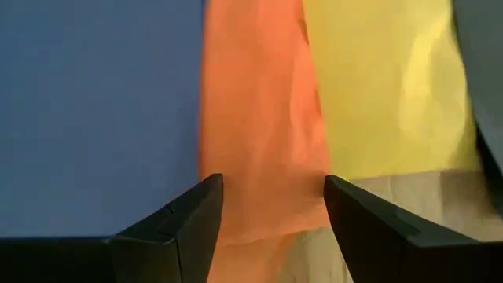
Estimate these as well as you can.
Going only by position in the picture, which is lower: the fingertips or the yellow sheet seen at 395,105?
the fingertips
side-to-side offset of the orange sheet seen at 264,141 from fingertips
5 millimeters left
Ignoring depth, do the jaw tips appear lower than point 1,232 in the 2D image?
no
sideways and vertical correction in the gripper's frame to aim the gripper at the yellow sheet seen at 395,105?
48 millimeters right and 33 millimeters up
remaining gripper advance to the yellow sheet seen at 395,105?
about 7 millimeters
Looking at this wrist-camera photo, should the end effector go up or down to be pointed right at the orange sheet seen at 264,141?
up
